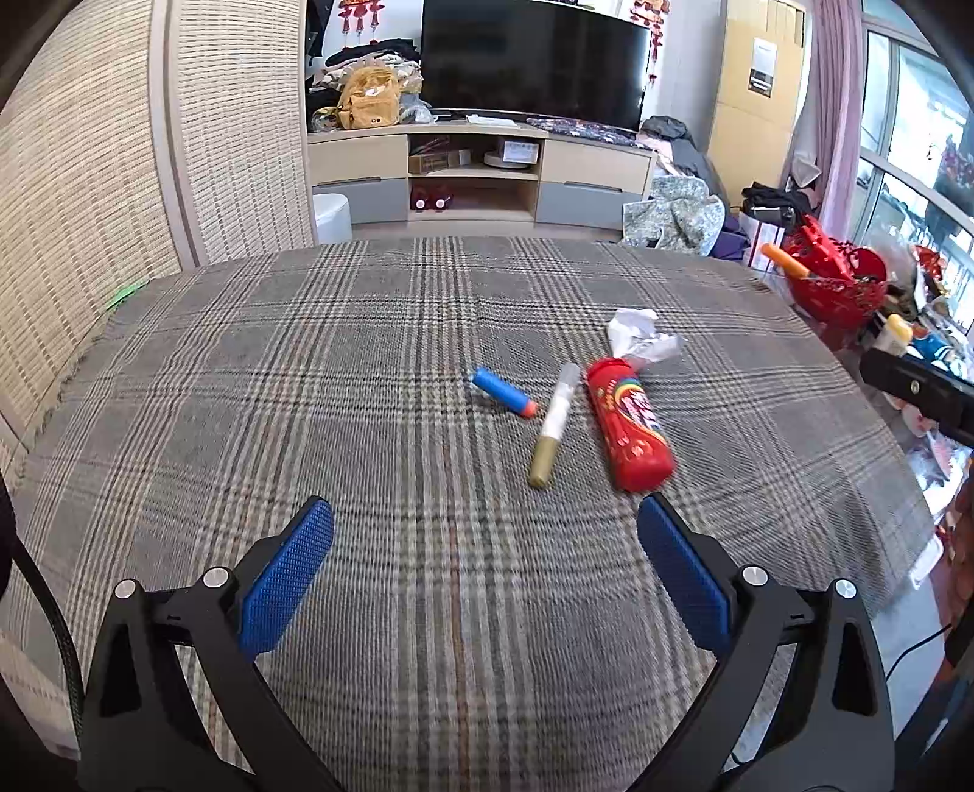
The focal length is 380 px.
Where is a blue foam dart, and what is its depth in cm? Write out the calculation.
Pixel: (505, 401)
Endpoints: (473, 373), (535, 413)
Size in the image = sqrt((535 - 473)^2 + (413 - 373)^2) = 74 px
Physical size ≈ 4.6 cm
Depth = focal length * physical size / size in the image = 380 * 4.6 / 74 = 23.6 cm
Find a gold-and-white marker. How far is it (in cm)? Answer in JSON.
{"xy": [551, 427], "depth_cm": 22.2}
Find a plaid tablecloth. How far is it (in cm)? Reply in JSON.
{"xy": [304, 379], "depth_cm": 25.3}
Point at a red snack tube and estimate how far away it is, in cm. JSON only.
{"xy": [629, 424], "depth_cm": 20.7}
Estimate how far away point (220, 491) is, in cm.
18.0
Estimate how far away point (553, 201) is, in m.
1.333
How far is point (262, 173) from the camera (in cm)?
61.5
